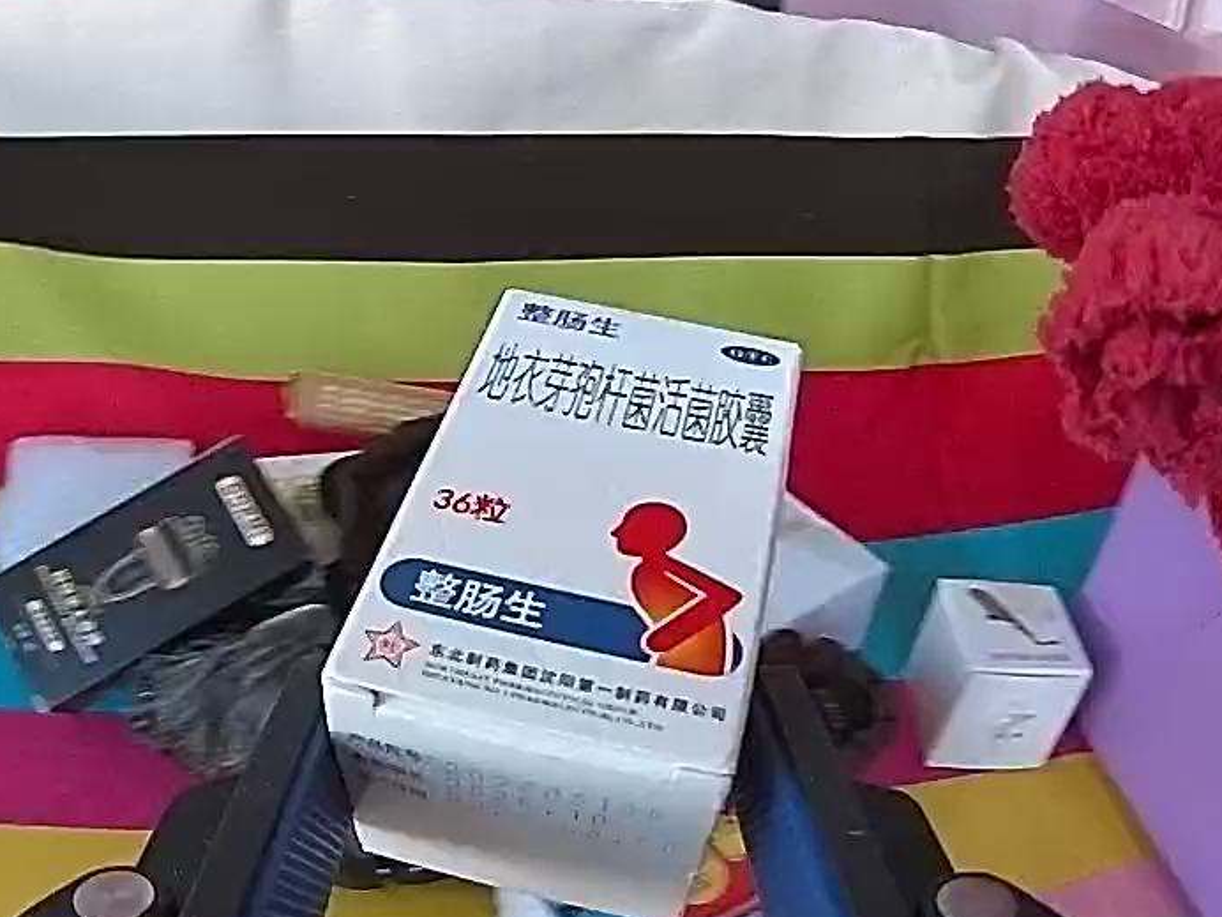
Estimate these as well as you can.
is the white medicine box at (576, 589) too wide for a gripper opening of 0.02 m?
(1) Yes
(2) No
1
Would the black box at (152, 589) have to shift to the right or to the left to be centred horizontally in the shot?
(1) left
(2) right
2
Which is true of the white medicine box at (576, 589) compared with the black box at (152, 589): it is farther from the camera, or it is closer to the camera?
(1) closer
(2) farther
1
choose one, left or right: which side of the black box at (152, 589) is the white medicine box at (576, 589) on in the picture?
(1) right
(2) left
1
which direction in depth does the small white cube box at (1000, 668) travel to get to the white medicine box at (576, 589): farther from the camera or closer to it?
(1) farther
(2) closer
2
